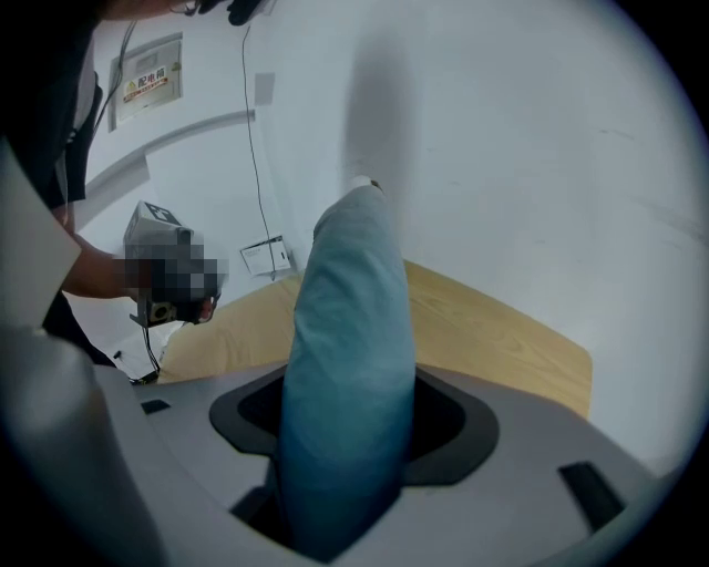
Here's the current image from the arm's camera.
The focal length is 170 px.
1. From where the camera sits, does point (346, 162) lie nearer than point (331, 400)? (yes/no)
no
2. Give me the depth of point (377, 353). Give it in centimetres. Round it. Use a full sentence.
The camera sees point (377, 353) at a depth of 8 cm.
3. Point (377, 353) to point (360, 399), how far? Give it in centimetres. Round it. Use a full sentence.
As the crow flies, point (377, 353) to point (360, 399) is 2 cm.
